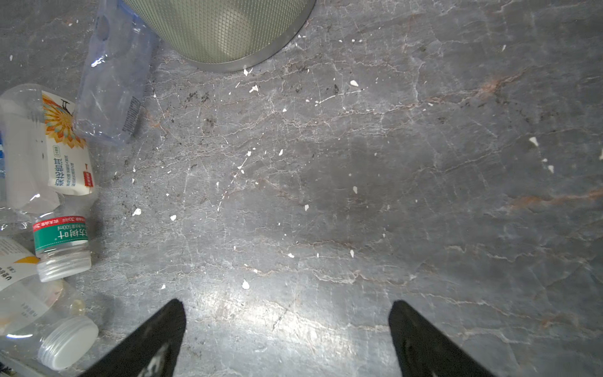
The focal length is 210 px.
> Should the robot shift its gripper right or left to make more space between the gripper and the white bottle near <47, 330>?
right
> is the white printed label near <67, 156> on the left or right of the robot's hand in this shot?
left
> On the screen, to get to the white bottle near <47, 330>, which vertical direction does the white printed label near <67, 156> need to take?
down
